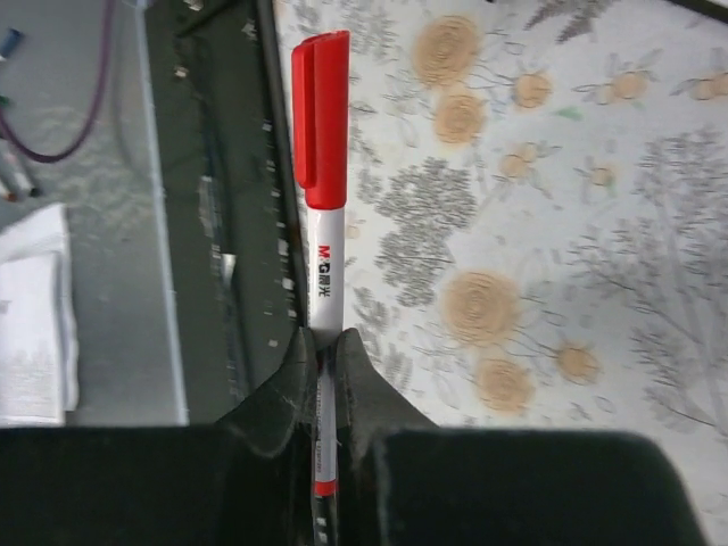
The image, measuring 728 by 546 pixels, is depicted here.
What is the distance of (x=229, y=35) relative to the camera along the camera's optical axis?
1.211 feet

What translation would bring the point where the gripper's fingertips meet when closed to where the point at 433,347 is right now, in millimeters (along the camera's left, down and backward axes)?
(-50, 22, -133)

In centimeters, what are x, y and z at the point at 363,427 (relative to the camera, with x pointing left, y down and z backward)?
(0.0, 2.4, -7.5)

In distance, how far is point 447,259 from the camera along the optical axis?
279 mm

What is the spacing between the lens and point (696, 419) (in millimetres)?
221

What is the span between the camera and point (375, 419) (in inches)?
3.16

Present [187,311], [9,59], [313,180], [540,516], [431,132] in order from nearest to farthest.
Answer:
1. [540,516]
2. [313,180]
3. [431,132]
4. [187,311]
5. [9,59]

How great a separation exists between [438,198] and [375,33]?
11.4 centimetres

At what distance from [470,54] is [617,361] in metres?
0.177

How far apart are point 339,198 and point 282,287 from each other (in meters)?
0.219

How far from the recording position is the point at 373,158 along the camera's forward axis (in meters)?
0.305

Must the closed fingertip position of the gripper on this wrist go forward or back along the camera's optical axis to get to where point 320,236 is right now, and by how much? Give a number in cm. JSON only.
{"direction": "back", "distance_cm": 2.0}

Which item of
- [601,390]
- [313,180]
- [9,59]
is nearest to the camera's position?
[313,180]

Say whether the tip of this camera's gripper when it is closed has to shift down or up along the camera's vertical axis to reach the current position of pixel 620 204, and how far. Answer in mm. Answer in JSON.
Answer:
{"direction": "up", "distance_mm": 52}

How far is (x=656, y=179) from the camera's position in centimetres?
23.1

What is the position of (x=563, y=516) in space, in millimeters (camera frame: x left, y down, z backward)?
(-12, 15, -30)

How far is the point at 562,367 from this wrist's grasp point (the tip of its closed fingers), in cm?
14.9

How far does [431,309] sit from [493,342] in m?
0.038

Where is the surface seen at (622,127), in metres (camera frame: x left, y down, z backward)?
(-0.121, -0.068, -0.238)

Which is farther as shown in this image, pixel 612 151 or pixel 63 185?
pixel 63 185

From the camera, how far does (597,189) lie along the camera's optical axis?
0.797 feet

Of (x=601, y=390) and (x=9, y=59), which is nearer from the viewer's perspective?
(x=601, y=390)

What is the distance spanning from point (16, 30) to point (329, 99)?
2.074 feet

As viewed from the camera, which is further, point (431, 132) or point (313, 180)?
point (431, 132)

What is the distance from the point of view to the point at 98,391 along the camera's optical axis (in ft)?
1.460

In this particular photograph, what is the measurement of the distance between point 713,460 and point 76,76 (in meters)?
0.585

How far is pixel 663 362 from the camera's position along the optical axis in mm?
227
